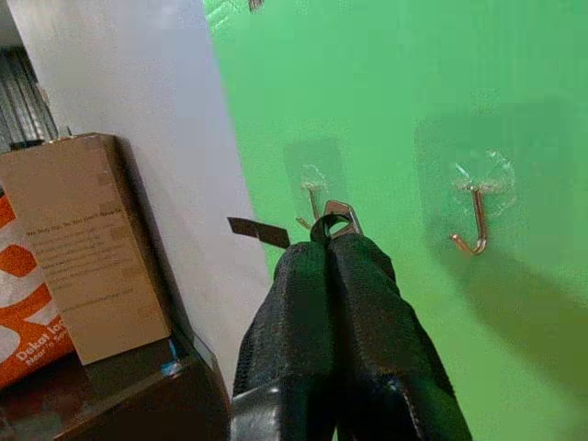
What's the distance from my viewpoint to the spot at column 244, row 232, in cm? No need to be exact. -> 33 cm
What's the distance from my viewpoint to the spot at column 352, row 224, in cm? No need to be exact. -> 12 cm
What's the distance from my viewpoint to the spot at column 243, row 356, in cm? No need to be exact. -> 7 cm
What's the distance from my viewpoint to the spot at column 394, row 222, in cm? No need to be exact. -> 17 cm
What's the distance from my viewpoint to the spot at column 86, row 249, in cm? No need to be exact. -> 62 cm
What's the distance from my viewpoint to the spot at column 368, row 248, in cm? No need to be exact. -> 9 cm
